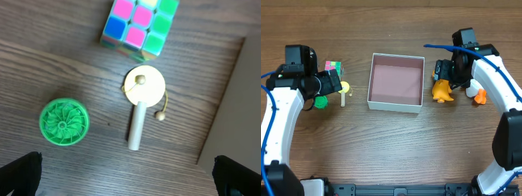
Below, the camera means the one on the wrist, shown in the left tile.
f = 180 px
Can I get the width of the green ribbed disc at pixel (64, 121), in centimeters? 5.1 cm
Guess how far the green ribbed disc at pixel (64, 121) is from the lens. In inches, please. 6.9 in
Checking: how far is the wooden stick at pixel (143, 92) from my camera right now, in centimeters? 21.1 cm
